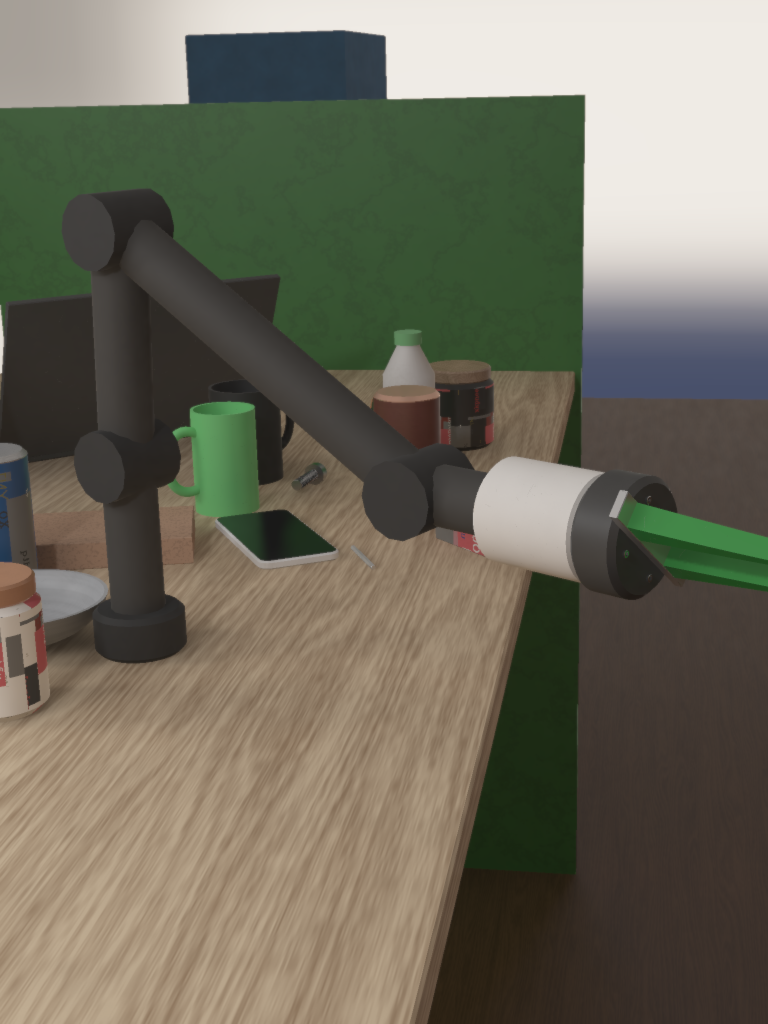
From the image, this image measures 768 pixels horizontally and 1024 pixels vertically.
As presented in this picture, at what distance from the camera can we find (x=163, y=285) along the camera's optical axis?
1.042 meters

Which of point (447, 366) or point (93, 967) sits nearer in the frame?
point (93, 967)

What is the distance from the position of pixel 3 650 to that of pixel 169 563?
14.05 inches

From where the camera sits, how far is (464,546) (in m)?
1.391

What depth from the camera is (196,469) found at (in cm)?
151.6

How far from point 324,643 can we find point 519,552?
293mm

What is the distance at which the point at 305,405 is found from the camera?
1.009m

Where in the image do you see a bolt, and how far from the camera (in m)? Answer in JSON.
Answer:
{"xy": [311, 476], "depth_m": 1.605}

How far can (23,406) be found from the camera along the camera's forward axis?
170.1cm

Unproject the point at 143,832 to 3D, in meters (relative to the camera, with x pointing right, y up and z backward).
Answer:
(-0.141, -0.187, -0.882)

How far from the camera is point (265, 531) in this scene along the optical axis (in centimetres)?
143.5

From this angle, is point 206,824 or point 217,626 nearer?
point 206,824

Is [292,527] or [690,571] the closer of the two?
[690,571]

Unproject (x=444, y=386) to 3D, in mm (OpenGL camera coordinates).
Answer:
(70, 144, -1734)

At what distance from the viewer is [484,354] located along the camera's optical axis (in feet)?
7.281

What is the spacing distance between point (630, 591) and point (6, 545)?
2.011 feet

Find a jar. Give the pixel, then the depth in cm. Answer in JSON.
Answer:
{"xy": [465, 403], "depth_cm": 173.3}

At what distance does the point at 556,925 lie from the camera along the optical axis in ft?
7.504

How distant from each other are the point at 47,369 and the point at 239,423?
0.311 m
